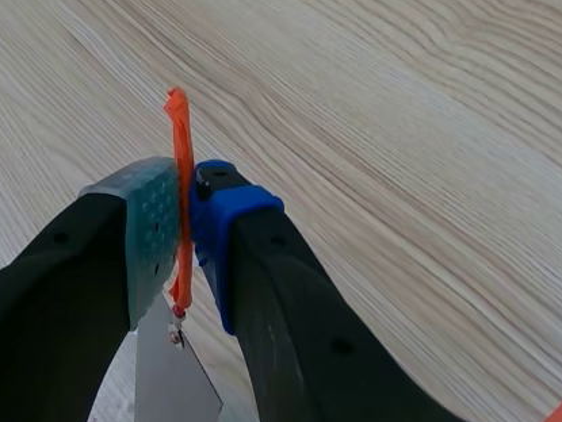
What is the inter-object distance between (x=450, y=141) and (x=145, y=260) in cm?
18.6

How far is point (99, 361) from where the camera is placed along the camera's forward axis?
0.317 feet

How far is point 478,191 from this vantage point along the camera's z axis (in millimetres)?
247

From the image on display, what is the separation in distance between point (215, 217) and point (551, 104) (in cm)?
20.3

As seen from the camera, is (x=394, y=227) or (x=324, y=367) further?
(x=394, y=227)

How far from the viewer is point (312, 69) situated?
28.9 cm

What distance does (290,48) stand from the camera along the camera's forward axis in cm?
29.7

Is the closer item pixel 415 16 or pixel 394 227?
pixel 394 227

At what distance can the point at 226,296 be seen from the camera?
109 mm

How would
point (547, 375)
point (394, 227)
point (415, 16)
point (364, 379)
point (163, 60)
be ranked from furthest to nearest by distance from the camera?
point (163, 60)
point (415, 16)
point (394, 227)
point (547, 375)
point (364, 379)

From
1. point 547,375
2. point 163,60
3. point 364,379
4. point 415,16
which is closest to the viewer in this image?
point 364,379

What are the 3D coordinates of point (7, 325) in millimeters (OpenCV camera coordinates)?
(-35, 15, 66)

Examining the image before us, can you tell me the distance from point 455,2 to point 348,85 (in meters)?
0.069

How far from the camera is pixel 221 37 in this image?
1.030 feet

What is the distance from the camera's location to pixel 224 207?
10.2 centimetres

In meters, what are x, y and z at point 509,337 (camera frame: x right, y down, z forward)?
(0.093, 0.051, 0.230)

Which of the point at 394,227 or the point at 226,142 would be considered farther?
the point at 226,142

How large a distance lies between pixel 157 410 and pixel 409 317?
5.15 inches

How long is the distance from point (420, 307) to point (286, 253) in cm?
16.9

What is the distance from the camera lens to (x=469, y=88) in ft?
0.854

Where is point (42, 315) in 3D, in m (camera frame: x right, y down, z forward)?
(-0.034, 0.015, 0.074)

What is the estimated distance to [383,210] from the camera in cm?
25.8

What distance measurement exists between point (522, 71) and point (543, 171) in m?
0.050
